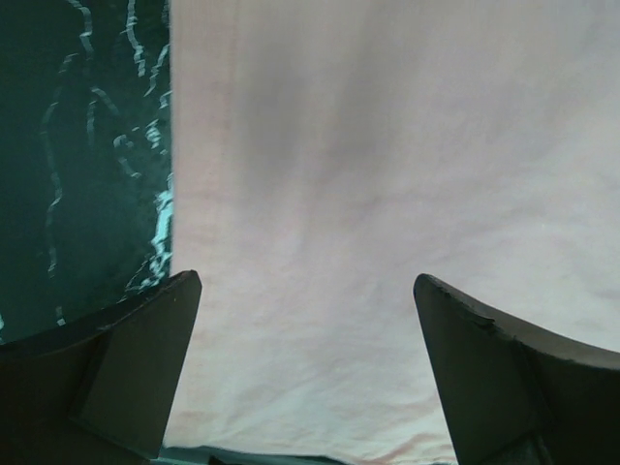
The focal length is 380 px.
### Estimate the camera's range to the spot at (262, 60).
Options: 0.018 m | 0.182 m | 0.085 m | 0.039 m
0.182 m

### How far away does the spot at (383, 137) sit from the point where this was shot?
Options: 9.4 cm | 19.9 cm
19.9 cm

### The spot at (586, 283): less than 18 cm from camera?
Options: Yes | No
No

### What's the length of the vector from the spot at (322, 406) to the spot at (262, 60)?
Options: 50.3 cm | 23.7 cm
23.7 cm

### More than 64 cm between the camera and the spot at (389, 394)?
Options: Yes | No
No

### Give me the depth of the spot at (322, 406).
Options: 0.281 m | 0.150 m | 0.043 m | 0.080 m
0.281 m

